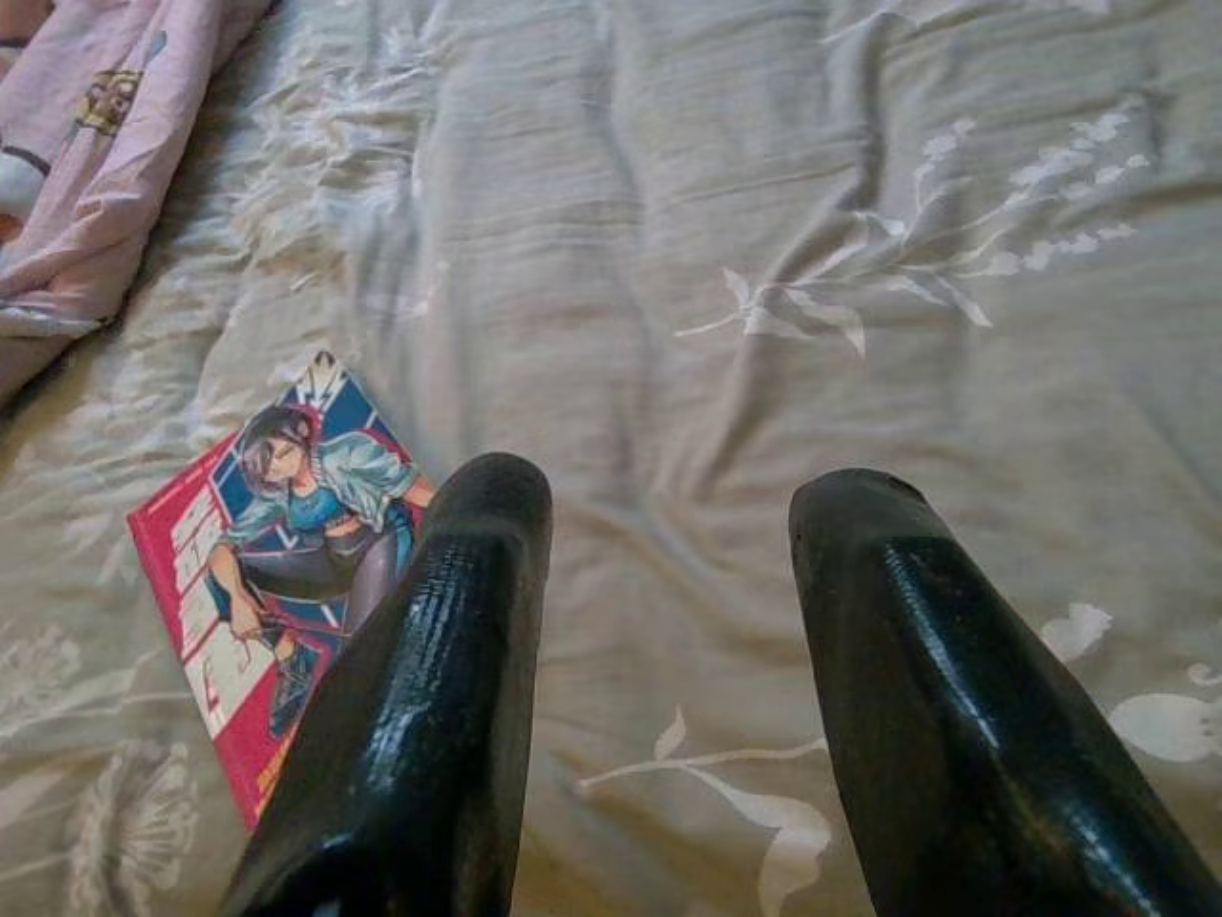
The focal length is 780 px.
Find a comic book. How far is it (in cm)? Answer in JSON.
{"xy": [273, 545], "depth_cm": 37.9}
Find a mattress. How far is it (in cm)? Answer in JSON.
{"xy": [694, 256], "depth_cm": 41.7}
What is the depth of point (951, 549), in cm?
7.3
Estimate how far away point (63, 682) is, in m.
0.386
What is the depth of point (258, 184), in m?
0.571
